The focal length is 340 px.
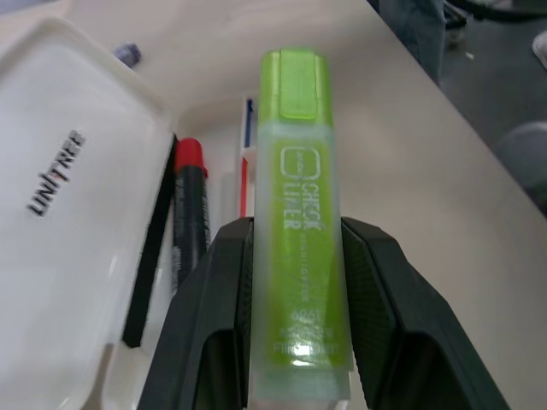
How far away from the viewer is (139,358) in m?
0.127

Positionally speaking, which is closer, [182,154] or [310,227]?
[310,227]

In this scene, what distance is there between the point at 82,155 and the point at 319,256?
11.2 cm

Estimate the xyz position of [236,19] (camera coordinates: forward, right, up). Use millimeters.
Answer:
(352, -39, 198)

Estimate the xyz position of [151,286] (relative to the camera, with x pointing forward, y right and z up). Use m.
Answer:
(0.147, -0.053, -0.035)

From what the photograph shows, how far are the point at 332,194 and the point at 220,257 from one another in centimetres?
3.9

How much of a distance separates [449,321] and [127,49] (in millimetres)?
360

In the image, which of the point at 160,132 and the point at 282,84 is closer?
the point at 282,84

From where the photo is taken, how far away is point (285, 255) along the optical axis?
0.274 feet

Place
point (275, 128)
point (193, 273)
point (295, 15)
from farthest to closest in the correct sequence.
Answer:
point (295, 15) → point (275, 128) → point (193, 273)

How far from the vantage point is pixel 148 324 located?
0.447 feet

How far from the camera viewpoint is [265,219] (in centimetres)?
9.0

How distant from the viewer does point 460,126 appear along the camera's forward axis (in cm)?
19.2

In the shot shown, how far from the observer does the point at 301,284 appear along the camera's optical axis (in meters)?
0.081

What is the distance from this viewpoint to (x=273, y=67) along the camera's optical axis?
4.68 inches

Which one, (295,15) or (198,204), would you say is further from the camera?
(295,15)

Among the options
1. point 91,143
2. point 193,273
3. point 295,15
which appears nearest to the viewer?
point 193,273

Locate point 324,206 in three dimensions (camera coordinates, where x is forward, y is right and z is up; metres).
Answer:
(0.092, 0.014, 0.000)

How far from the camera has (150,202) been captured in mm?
162

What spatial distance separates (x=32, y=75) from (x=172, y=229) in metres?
0.086

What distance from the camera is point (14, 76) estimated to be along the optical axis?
0.129m

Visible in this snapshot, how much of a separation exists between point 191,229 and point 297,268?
0.089 meters

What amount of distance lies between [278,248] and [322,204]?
18 millimetres
